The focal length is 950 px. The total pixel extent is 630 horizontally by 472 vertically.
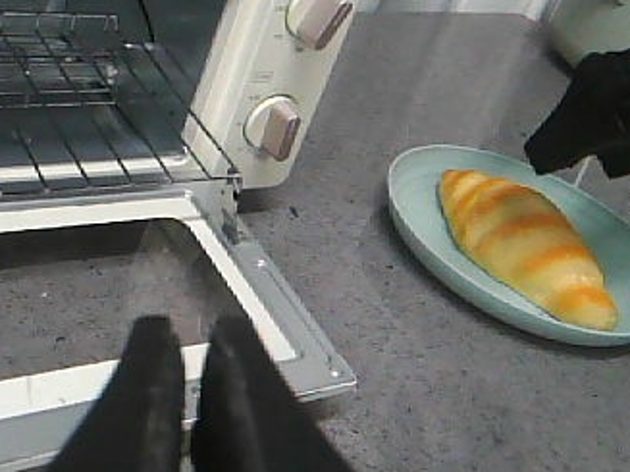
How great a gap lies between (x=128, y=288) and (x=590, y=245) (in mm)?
368

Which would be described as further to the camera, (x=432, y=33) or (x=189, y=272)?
(x=432, y=33)

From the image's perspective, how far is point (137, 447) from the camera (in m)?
0.08

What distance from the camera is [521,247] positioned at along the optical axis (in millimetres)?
632

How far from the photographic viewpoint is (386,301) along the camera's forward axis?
1.931ft

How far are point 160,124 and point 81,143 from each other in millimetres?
60

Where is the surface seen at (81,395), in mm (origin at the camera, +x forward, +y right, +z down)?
(391, -95, 65)

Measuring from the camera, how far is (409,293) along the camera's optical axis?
604mm

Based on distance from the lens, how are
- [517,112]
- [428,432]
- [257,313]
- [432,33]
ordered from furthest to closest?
1. [432,33]
2. [517,112]
3. [428,432]
4. [257,313]

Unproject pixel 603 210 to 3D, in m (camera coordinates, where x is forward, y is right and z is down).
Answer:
(0.733, 0.209, -0.021)

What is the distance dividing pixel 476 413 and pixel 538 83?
52.2 centimetres

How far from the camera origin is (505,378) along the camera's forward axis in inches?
22.44

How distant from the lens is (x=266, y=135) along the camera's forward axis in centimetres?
54.2

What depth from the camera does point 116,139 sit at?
1.836 ft

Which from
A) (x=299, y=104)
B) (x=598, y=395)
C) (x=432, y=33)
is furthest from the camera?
(x=432, y=33)

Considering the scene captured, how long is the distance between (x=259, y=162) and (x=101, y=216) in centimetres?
11.3

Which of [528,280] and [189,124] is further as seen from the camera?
[528,280]

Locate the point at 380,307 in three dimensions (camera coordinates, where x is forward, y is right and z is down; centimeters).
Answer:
(58.3, 3.8, 4.1)

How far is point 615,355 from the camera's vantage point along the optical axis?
0.63m

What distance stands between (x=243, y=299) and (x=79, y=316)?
0.273 ft

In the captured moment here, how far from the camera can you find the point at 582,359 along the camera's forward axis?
0.61 meters

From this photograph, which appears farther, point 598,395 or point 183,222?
point 598,395

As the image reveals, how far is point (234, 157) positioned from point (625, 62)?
0.712 feet
